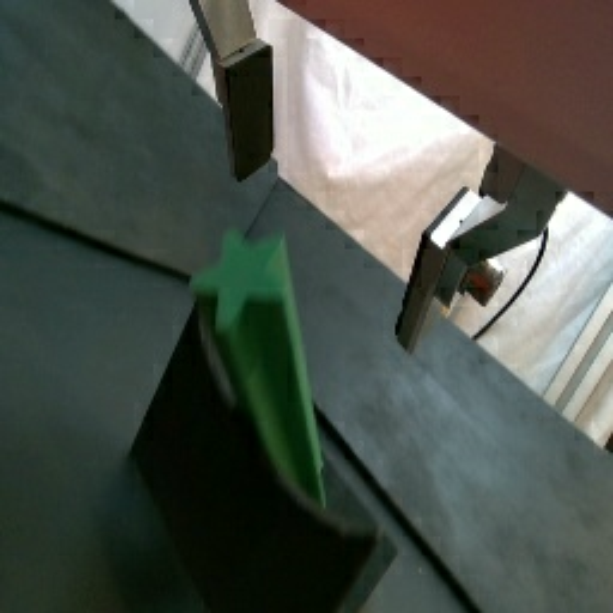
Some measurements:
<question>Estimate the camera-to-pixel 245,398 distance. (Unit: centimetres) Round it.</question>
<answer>14</answer>
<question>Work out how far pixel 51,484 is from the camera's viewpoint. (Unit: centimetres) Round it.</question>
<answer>16</answer>
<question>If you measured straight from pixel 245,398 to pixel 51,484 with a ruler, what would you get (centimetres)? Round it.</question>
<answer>9</answer>
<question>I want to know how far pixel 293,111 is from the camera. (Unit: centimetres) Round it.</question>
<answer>75</answer>
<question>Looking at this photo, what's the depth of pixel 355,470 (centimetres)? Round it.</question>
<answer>37</answer>
